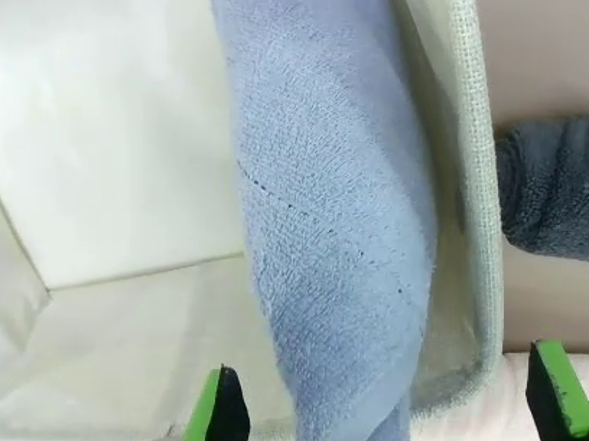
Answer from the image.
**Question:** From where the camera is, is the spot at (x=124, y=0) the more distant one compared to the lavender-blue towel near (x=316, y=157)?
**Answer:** Yes.

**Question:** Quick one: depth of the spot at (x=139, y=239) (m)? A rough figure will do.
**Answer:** Measured from the camera, the spot at (x=139, y=239) is 0.32 metres away.

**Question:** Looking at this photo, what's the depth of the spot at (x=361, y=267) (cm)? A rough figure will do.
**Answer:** In this image, the depth of the spot at (x=361, y=267) is roughly 15 centimetres.

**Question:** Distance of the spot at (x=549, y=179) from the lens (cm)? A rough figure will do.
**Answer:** The spot at (x=549, y=179) is at a depth of 22 centimetres.

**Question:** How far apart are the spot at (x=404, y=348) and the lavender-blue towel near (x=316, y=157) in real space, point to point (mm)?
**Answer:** The Euclidean distance from the spot at (x=404, y=348) to the lavender-blue towel near (x=316, y=157) measures 61 millimetres.

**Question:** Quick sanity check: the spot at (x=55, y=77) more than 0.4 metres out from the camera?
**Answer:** No.

